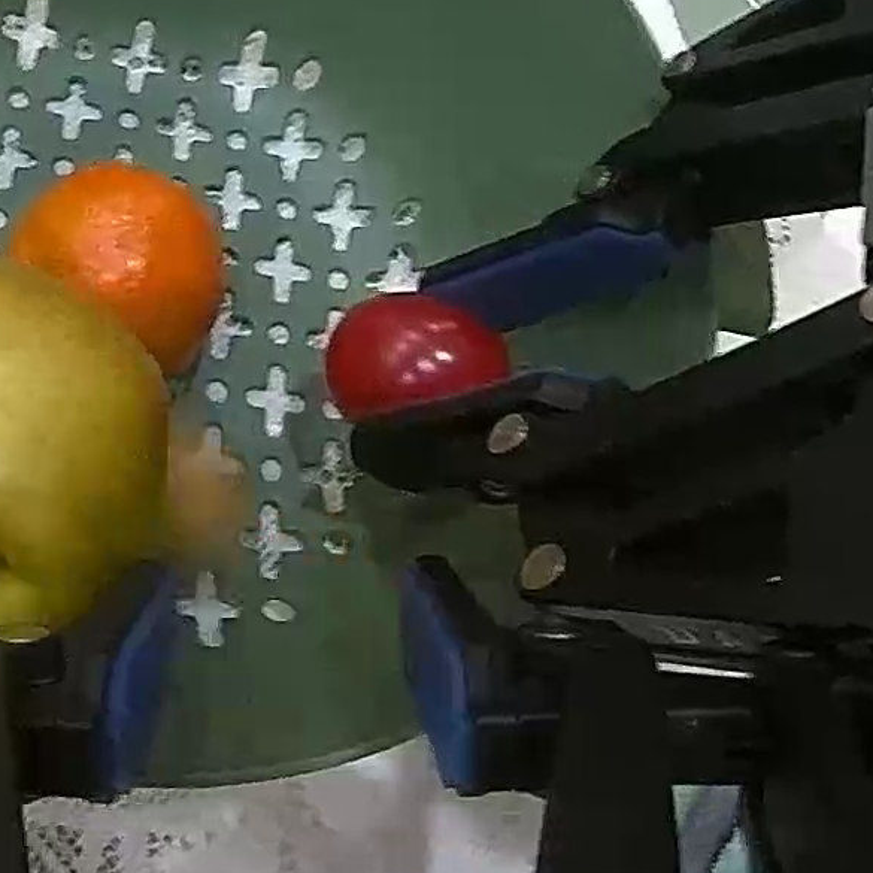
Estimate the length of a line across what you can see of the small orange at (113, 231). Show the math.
Actual size: about 4.0 cm
Edge pixels: (51, 184), (216, 308)
Apparent size = sqrt((216 - 51)^2 + (308 - 184)^2) = 206 px
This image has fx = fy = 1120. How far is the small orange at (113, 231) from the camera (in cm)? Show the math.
Depth = focal length * actual size / apparent size = 1120 * 4.0 / 206 = 21.7 cm
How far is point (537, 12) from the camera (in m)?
0.224
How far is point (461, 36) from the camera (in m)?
0.239
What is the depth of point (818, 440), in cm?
11.7
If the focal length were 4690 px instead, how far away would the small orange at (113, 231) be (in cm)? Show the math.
Depth = focal length * actual size / apparent size = 4690 * 4.0 / 206 = 91.1 cm
